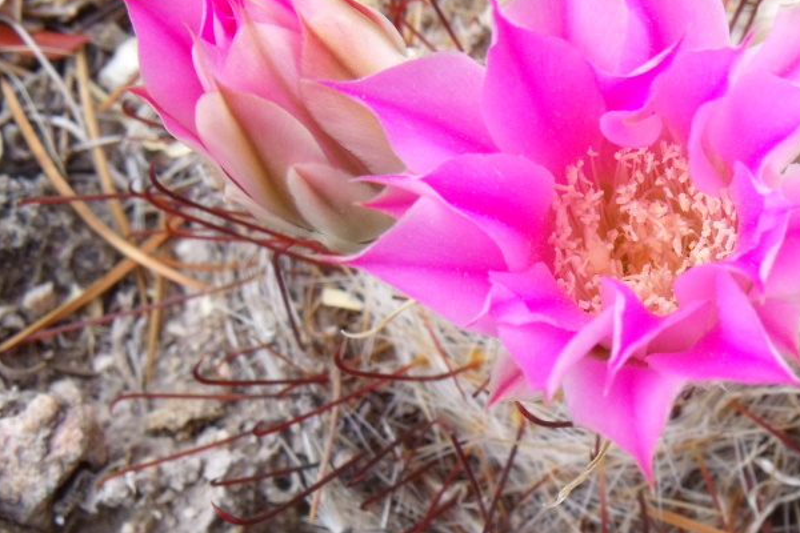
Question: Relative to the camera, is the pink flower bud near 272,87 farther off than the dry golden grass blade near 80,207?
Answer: No.

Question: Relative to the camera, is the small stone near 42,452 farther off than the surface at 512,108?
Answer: Yes.

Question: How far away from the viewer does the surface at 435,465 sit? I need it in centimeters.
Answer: Its depth is about 11.6 cm.

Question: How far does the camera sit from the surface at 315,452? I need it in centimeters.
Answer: That's 11.5 cm.

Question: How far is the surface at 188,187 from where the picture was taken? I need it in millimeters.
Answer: 123 mm from the camera.

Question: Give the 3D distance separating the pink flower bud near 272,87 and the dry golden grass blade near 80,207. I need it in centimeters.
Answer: roughly 3.8 cm

